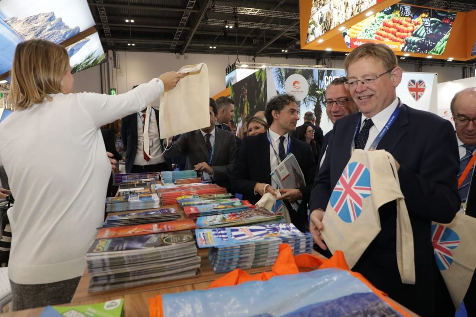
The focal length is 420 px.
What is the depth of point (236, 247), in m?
1.346
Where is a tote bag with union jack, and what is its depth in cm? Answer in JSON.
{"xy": [363, 209], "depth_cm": 138.0}
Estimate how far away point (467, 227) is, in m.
1.813
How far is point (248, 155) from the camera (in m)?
2.716
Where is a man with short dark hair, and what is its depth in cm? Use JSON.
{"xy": [271, 156], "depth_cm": 270.4}
